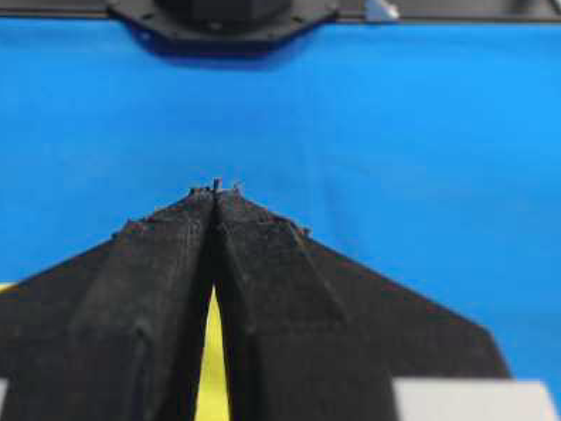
Say which is more distant from the camera: the point at (285,60) or the point at (272,193).
the point at (285,60)
i need the depth for the point at (292,321)
about 8.7 centimeters
How far away from the viewer does the point at (2,136) sit?
about 62.7 centimeters
How far is the point at (493,197) from me, looking through this camera?
about 61.0 centimeters
Find the distance between the point at (179,116) and the point at (272,193).
about 10.9 centimeters
What's the distance from my viewpoint to the point at (179,116)?
about 66.1 centimeters
What depth does the camera see the point at (400,163) at?
about 63.6 centimeters
